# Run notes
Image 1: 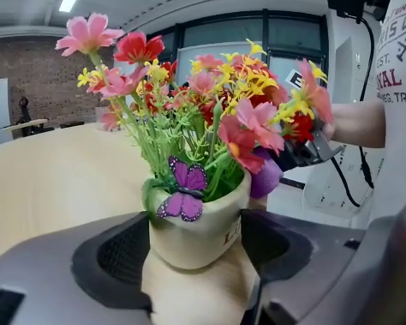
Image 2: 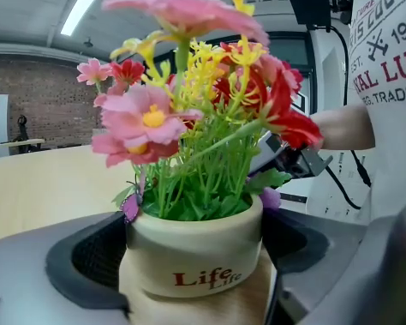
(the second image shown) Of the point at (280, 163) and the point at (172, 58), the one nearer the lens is the point at (280, 163).
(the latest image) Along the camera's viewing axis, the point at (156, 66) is 260 cm out.
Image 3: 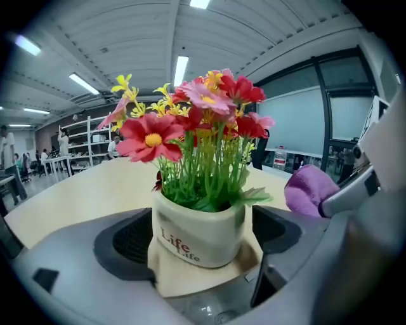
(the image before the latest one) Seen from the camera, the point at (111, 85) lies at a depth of 284 cm.
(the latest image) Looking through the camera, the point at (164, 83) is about 255 cm away.
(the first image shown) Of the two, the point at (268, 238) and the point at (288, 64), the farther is the point at (288, 64).
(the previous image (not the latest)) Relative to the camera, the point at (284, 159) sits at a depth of 18 cm.
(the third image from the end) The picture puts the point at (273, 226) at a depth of 7 cm.
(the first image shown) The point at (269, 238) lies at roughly 7 cm from the camera.
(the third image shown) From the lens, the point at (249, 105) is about 245 cm away.
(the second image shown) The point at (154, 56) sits 244 cm from the camera.
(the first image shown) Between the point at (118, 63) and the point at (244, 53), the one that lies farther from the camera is the point at (118, 63).
